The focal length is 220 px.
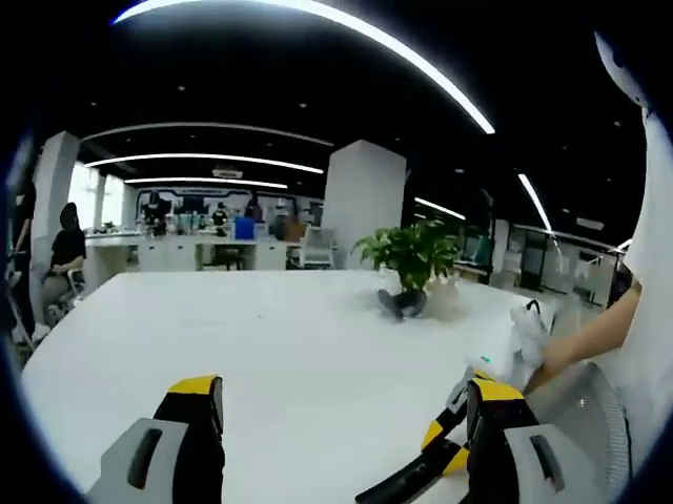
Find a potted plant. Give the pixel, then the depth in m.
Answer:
(415, 257), 0.711 m

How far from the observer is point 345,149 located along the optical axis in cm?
318.9

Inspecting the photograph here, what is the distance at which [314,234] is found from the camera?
111.48 inches

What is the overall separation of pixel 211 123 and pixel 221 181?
1.846 metres

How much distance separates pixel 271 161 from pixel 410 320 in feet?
14.397

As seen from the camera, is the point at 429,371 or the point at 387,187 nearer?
the point at 429,371

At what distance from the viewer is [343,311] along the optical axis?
699mm

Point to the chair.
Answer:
[589,410]

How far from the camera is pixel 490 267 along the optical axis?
1.623 metres

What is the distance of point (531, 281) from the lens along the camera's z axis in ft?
14.367

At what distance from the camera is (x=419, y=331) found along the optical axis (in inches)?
23.64

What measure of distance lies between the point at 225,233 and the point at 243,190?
5.623 ft

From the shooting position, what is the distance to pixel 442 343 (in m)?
0.529

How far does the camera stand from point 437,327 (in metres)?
0.642

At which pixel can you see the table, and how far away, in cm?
(263, 347), 43.1 cm

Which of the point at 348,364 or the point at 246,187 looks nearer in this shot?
the point at 348,364

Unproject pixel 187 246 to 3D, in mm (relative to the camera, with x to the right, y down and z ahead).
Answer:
(-1787, -254, 2002)

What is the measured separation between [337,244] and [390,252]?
2.598 metres

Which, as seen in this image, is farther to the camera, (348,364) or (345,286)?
(345,286)

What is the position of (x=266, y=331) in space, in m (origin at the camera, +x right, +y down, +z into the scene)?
(-0.197, 0.150, 0.497)
